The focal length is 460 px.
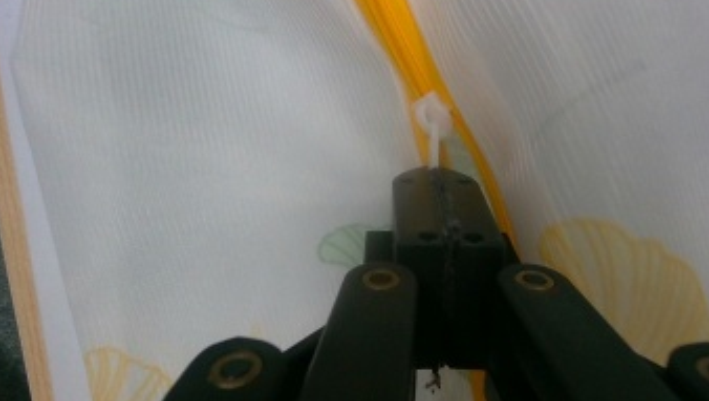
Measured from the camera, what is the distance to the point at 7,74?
151mm

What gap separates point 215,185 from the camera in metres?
0.141

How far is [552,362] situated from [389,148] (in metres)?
0.083

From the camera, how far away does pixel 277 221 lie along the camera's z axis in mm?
141

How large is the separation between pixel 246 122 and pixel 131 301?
62 millimetres

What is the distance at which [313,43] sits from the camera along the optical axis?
0.465ft

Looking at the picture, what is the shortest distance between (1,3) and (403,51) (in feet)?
0.424

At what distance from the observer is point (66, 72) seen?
0.143 m

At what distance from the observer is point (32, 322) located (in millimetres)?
136

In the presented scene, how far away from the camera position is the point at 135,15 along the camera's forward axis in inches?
5.66

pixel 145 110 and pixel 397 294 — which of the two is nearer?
pixel 397 294

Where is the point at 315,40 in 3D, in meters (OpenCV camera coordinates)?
(-0.012, -0.050, 0.142)

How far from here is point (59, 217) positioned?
139 millimetres

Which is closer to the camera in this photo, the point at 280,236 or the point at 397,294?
the point at 397,294

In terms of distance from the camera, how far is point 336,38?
0.462ft

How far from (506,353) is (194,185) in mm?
104

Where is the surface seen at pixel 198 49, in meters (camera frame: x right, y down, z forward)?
(-0.048, -0.047, 0.143)

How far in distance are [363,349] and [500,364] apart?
0.091 ft

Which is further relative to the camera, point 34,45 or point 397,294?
point 34,45

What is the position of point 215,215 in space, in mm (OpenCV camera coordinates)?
(-41, 4, 140)

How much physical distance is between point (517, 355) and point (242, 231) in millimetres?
94
